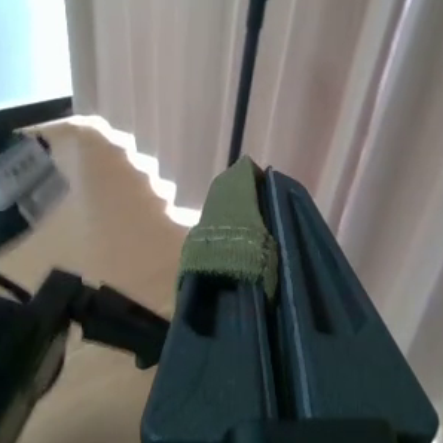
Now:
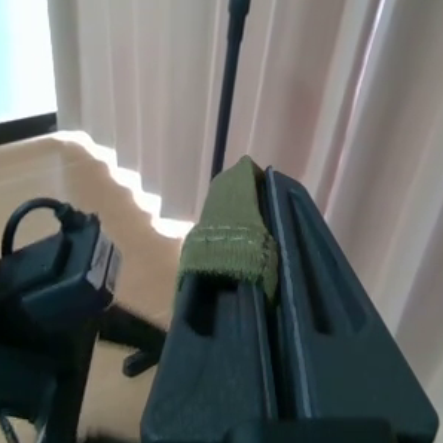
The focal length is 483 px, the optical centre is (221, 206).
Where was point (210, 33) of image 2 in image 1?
[228, 18]
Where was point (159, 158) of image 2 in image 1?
[176, 145]
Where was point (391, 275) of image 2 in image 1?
[412, 276]
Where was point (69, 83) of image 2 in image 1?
[85, 68]
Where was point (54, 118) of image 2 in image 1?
[69, 102]
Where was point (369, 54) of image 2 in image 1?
[396, 43]
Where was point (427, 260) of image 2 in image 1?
out of view
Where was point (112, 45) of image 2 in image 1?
[128, 29]
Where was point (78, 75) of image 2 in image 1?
[93, 59]
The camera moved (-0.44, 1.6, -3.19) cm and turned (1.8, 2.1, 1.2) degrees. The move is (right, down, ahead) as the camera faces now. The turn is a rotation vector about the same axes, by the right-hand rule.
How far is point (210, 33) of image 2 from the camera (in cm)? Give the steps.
Match in image 1: (228, 18)
Lens distortion: small
With the camera's turn undone = (228, 18) rotated by (-1.8, -2.1, -1.2) degrees = (207, 35)
Parallax in x = 207 − 210 = -3 px, too small to triangulate
Depth by eye ≈ 100.3 cm
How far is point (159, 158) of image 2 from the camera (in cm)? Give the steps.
Match in image 1: (176, 145)
Lens distortion: small
With the camera's turn undone = (176, 145) rotated by (-1.8, -2.1, -1.2) degrees = (157, 161)
Parallax in y = 161 − 158 = 3 px, too small to triangulate
Depth by eye ≈ 131.4 cm
